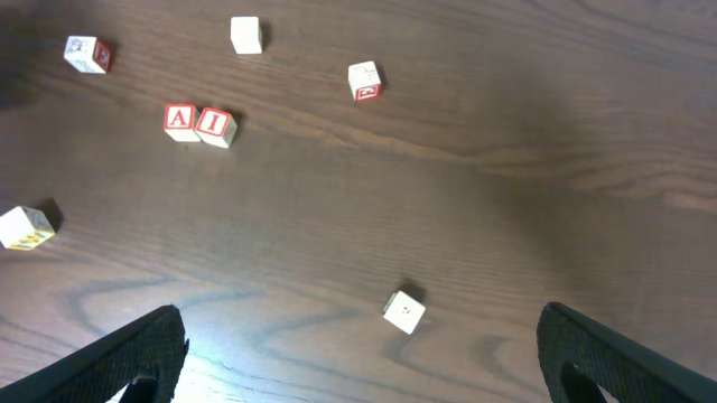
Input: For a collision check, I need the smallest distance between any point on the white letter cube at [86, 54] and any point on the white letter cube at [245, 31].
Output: 0.146 m.
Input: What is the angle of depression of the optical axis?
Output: 76°.
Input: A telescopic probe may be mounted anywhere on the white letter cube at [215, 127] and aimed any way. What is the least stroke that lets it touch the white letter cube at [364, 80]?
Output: 0.136 m.
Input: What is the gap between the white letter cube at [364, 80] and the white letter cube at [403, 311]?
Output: 0.225 m.
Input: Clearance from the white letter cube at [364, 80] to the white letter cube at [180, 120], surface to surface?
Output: 0.171 m.
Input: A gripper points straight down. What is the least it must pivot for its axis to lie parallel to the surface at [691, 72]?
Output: 90°.
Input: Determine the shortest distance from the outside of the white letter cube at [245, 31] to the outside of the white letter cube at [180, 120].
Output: 0.090 m.
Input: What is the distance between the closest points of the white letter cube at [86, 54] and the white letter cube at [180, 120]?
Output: 0.104 m.
